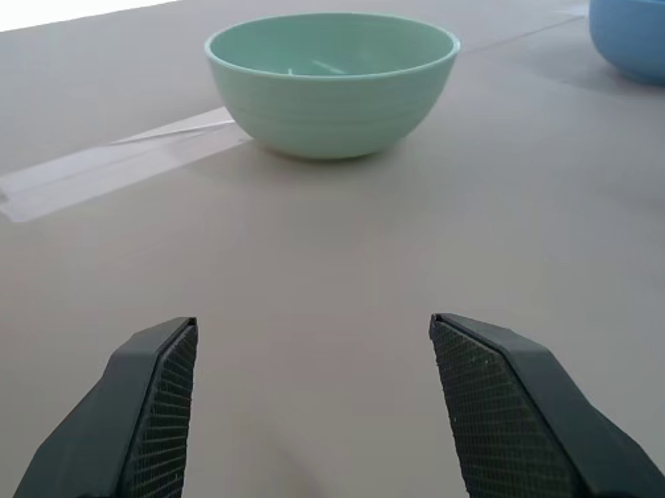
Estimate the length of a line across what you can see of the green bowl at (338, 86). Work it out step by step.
True span ≈ 12.4 cm
Opposite edges: (217, 86), (443, 86)
Span in pixels = 443 − 217 = 226 px
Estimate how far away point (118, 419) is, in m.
0.066
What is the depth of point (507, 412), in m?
0.072
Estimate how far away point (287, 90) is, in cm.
26.3
